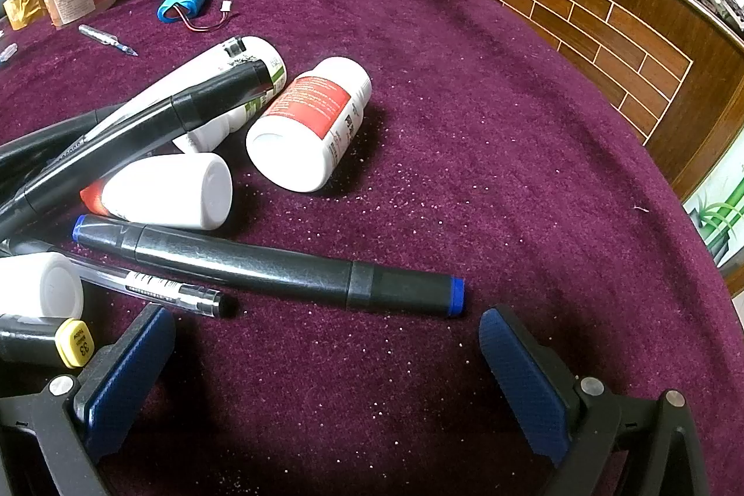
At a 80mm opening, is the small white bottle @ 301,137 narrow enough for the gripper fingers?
yes

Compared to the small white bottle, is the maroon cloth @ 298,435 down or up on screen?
down

